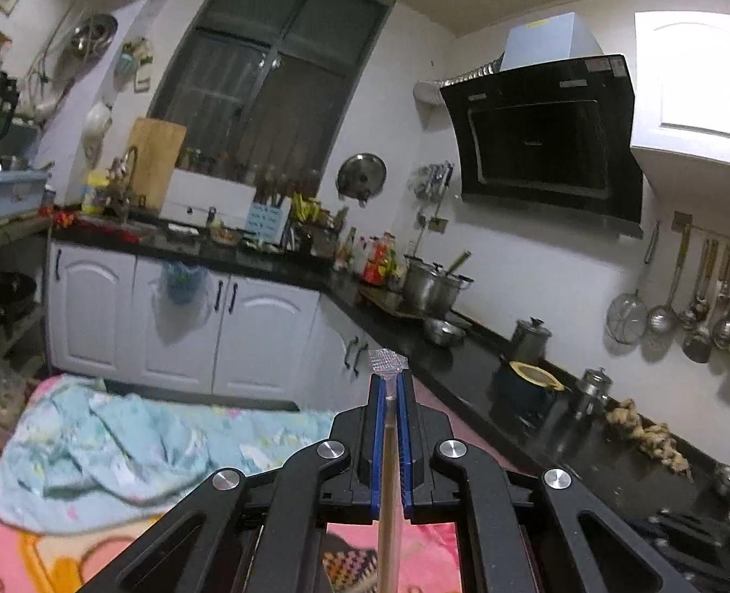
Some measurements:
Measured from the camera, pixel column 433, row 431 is 3.3 in away.
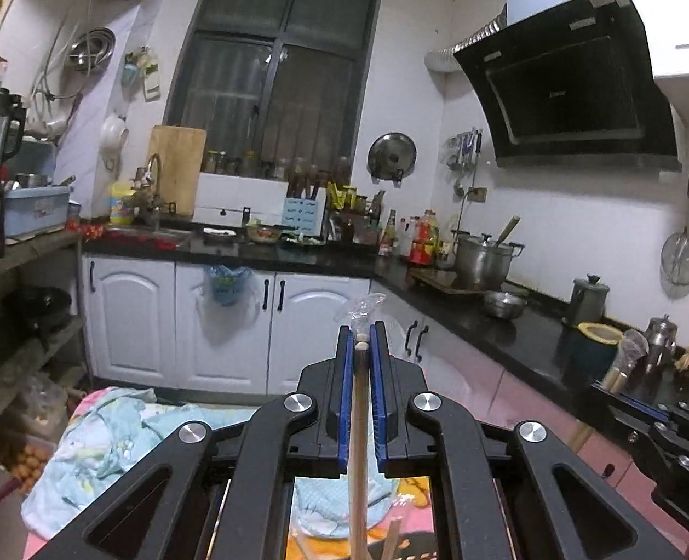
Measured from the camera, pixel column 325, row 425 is 3.0 in away.
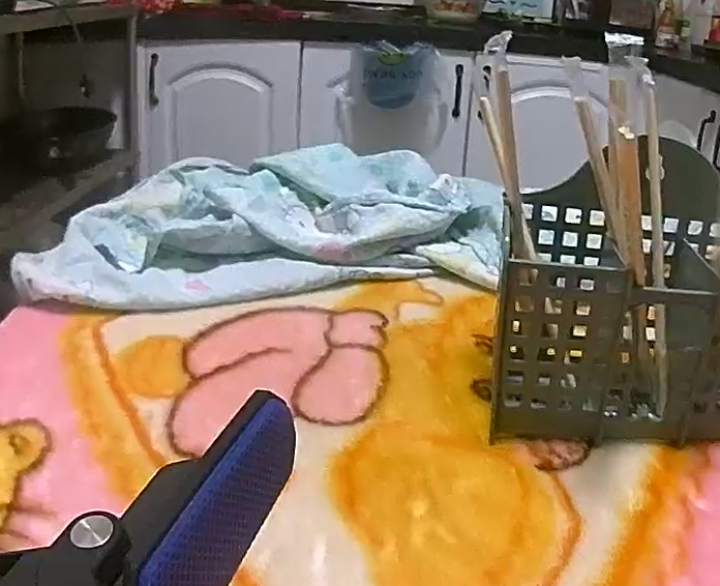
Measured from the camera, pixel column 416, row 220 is 21.3 in away.
